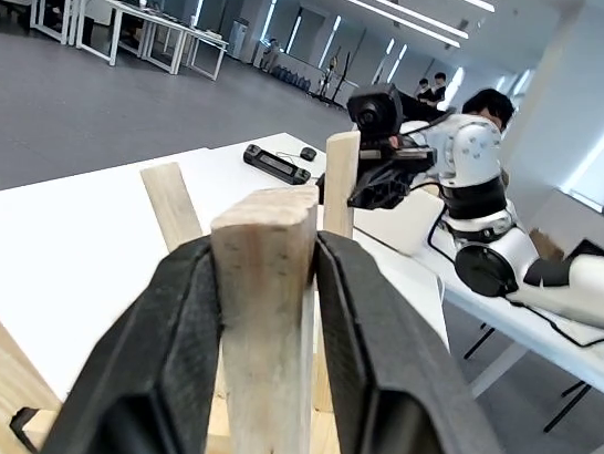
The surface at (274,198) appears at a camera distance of 3.8 inches.
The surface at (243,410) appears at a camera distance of 4.4 inches.
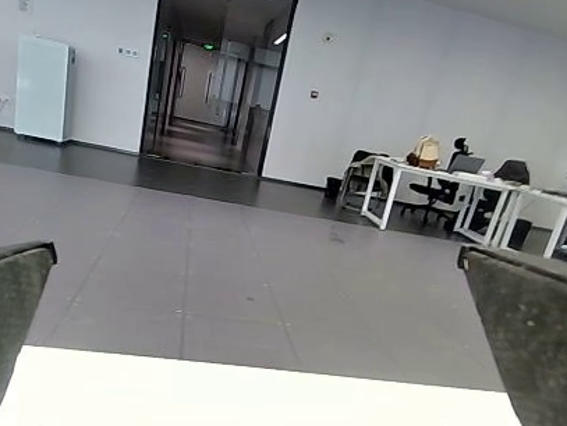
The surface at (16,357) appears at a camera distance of 3.2 inches.
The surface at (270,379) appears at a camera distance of 15.4 inches.
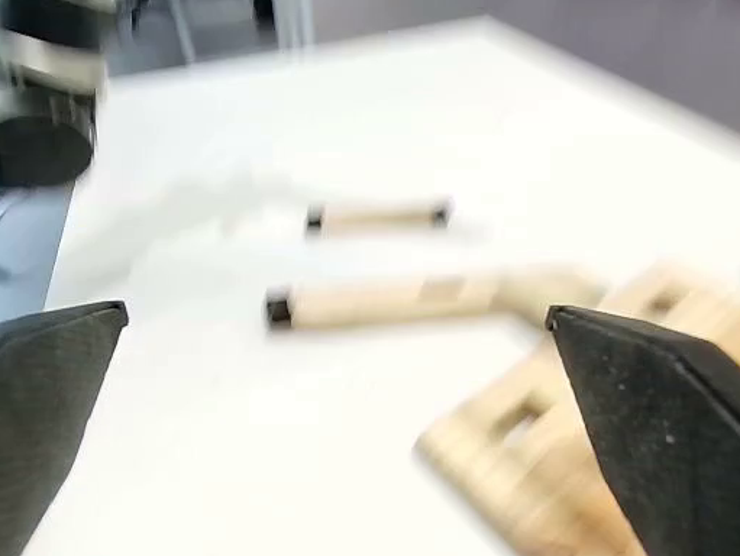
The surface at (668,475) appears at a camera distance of 2.6 inches.
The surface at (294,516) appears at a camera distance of 9.0 inches.
